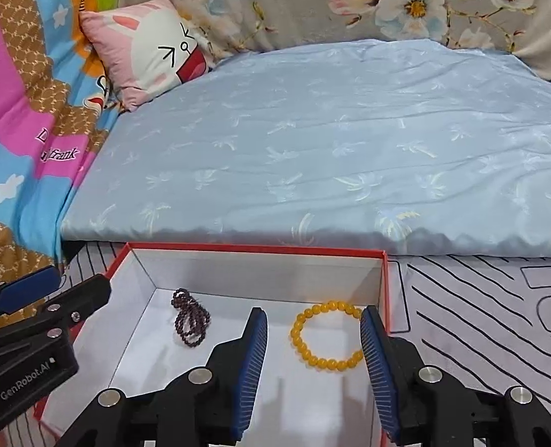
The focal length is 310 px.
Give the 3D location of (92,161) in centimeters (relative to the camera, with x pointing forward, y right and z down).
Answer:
(52.3, -35.7, -12.3)

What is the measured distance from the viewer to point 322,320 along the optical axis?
244mm

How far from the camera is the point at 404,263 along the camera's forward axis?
27.0 cm

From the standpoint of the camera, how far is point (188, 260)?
0.26m

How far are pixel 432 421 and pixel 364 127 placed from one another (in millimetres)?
426

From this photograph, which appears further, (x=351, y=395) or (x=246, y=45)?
(x=246, y=45)

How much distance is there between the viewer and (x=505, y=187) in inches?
11.05

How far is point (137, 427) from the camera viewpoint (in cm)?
6.3

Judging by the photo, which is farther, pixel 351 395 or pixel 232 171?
pixel 232 171

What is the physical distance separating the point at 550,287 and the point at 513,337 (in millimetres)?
81

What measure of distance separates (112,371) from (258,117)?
1.416 ft

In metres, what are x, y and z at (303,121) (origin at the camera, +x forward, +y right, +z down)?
(0.470, 0.042, -0.161)

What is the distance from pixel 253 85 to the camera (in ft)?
2.24

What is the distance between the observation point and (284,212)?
306 millimetres

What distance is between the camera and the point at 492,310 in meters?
0.21

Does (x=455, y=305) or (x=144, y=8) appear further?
(x=144, y=8)

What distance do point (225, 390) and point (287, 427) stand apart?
0.472ft

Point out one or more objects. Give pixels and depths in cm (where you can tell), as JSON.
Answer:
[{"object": "dark purple bead string", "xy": [190, 316]}, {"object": "pink cartoon pillow", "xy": [150, 48], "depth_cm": 72.1}, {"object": "folded light blue quilt", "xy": [386, 153], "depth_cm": 36.1}, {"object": "yellow bead bracelet", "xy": [327, 335]}]
